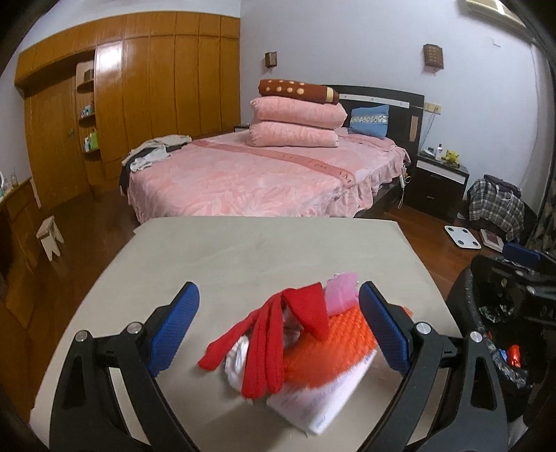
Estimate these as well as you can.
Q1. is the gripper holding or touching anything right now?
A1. it doesn't look like it's gripping anything, though the pile of items is between its open fingers.

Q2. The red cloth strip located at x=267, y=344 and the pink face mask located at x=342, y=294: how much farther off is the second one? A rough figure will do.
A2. 51 mm

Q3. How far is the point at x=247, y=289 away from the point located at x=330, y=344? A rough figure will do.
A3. 161 mm

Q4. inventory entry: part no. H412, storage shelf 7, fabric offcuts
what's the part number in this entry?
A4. part no. H412

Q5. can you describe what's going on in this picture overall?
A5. it's a bedroom with a pale table in front, where a small pile of red, orange, pink and white items sits between two dark gripper fingers. behind it there's a bed with a pink cover and stacked pillows, with wooden cupboards along the left. a black container with assorted things in it is on the right.

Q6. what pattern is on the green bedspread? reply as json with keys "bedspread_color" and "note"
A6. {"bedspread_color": "pink", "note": "the bedspread is pink, not green, with a faint lighter pattern"}

